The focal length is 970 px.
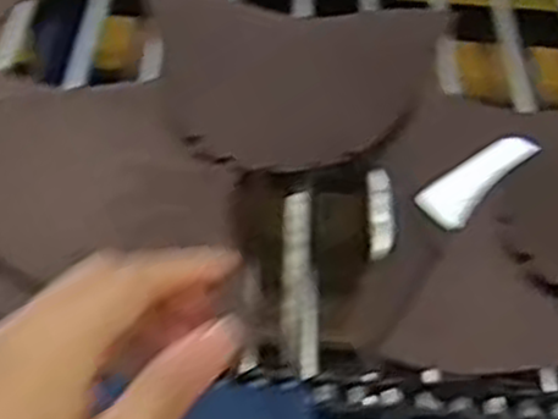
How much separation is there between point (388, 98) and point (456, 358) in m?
0.227

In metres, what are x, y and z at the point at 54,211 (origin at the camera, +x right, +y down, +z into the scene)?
(-0.148, 0.001, 0.632)

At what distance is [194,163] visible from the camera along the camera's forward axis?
2.176 ft

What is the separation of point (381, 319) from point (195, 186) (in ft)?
0.509

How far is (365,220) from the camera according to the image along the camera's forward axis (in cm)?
65.3

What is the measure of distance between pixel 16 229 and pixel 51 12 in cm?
23.0

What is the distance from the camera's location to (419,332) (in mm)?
578

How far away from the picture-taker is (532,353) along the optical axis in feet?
1.868

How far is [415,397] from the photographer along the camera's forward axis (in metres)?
0.554

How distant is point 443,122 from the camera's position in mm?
713

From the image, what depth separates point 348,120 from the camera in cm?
69.7

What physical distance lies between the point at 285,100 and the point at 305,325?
7.53 inches

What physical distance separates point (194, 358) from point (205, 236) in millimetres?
322

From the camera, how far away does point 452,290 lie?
23.45 inches

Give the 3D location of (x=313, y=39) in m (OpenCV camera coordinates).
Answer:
(0.026, -0.133, 0.753)

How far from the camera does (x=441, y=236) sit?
0.628 m

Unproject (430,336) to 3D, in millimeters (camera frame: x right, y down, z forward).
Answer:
(88, 74, 576)

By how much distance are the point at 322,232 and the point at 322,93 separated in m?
0.124
